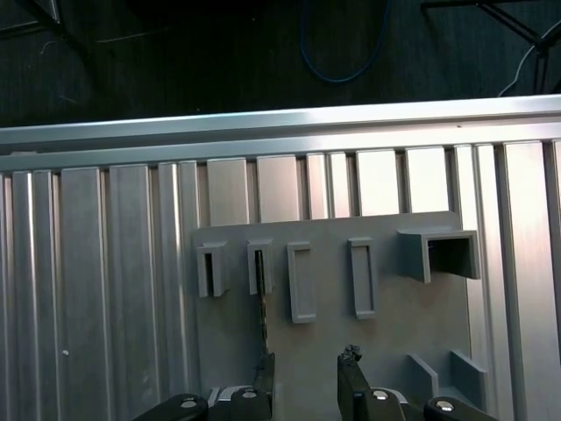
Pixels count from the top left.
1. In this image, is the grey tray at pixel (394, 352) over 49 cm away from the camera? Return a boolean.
False
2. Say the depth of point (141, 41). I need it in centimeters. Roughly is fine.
110 cm
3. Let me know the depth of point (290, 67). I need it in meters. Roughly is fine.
1.10 m
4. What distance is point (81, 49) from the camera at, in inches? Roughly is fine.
44 in
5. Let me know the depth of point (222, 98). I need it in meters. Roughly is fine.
1.09 m
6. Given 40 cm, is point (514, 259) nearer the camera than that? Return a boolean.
True
